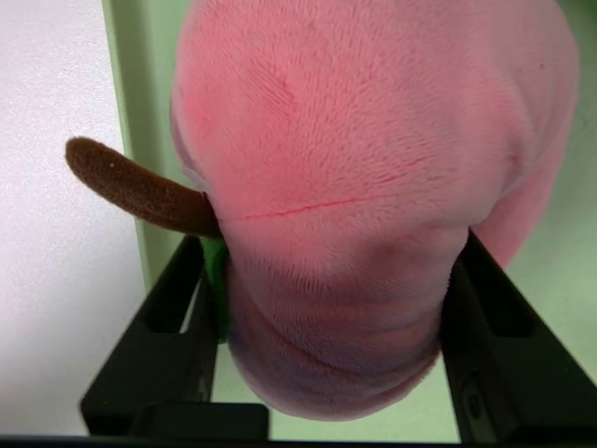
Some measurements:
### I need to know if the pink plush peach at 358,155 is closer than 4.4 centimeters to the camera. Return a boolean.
false

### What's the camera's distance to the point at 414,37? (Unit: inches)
2.7 inches

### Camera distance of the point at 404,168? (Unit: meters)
0.072 meters

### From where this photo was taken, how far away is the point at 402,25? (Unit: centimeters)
6.8 centimeters

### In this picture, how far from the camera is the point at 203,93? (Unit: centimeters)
7.8 centimeters

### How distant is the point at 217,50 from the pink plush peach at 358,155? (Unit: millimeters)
32 millimeters

